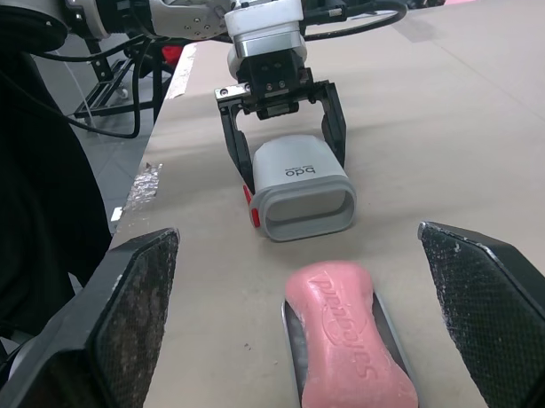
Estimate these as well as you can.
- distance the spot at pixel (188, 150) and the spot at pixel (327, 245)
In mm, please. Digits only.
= 188
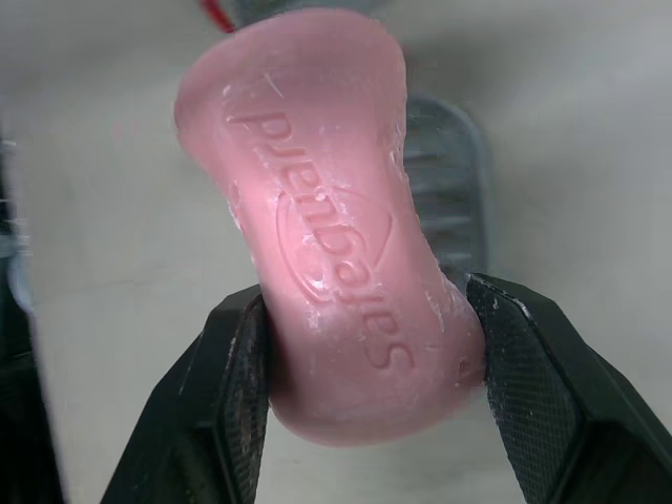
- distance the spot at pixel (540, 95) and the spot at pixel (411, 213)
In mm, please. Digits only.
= 74
